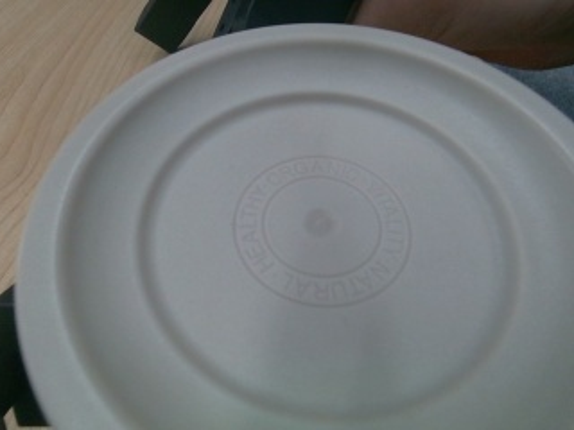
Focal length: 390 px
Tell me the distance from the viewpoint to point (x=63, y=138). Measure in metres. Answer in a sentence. Point (x=63, y=138) lies at roughly 0.182 m from the camera.
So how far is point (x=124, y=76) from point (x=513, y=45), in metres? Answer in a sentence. Point (x=124, y=76) and point (x=513, y=45) sit about 0.183 m from each other.
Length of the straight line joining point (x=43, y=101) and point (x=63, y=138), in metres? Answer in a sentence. Going straight from point (x=43, y=101) to point (x=63, y=138) covers 0.034 m.
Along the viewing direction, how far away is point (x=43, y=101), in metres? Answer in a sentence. The camera is separated from point (x=43, y=101) by 0.197 m.
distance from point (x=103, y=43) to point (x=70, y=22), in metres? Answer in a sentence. The vector from point (x=103, y=43) to point (x=70, y=22) has a length of 0.036 m.
